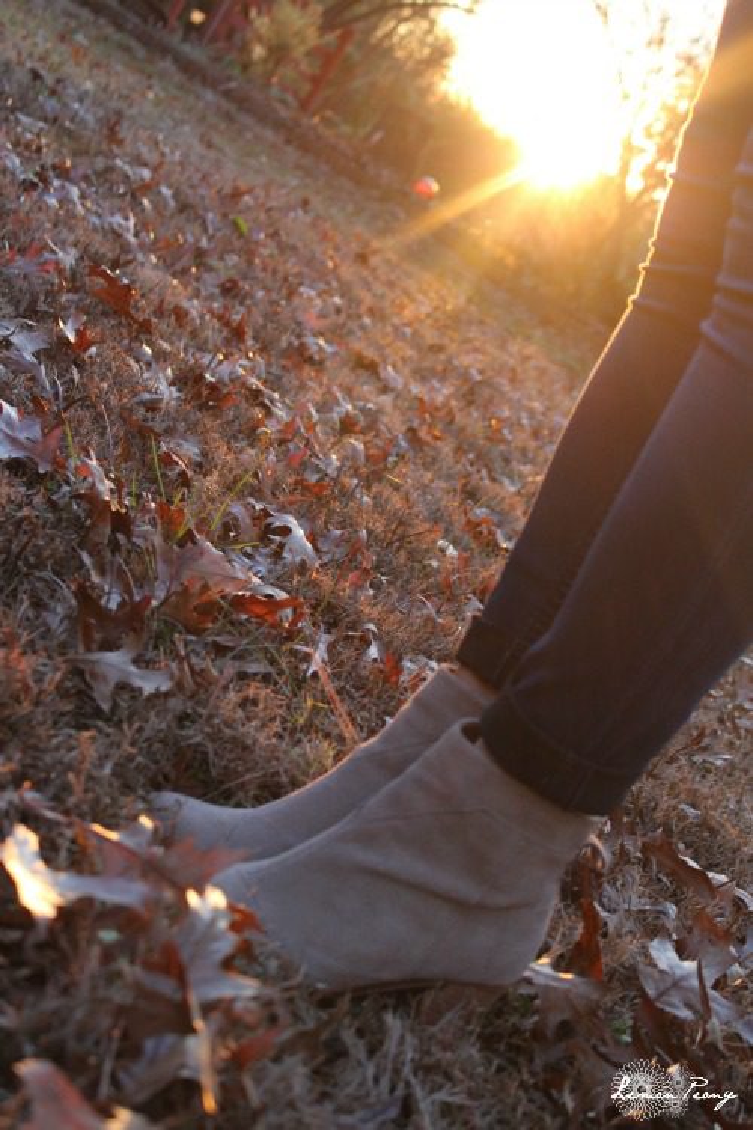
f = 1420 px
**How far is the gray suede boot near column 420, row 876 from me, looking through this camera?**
92.8 cm

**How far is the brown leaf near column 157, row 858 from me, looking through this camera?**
84.7 cm

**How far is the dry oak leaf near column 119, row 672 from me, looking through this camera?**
105.6 cm

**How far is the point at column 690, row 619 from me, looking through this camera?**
89.2 cm

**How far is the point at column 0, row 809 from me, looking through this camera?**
89.7 cm

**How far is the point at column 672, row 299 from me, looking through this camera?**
102.5 cm

